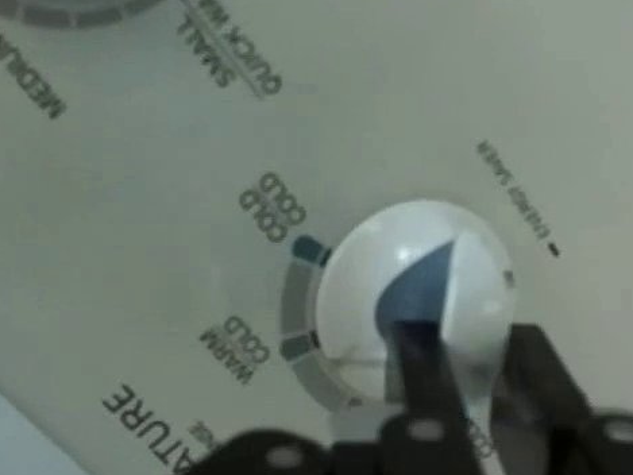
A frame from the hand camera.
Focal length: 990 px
Query: Point <170, 170> vs point <625, 278>, which is nearer the lens?
Options: point <170, 170> | point <625, 278>
Result: point <170, 170>
Query: Can you estimate how far point <170, 170> is from the small temperature knob at <362, 298>?
Options: 4 centimetres | 2 centimetres
Result: 4 centimetres
Query: depth check: point <613, 311> vs point <351, 168>, which is farther
Options: point <613, 311> | point <351, 168>
Result: point <613, 311>
Query: Report the depth value at the small temperature knob at <362, 298>.
Options: 18 centimetres | 37 centimetres
Result: 18 centimetres
Query: what depth is point <423, 109> at
Options: 75 centimetres | 18 centimetres | 37 centimetres
Result: 18 centimetres
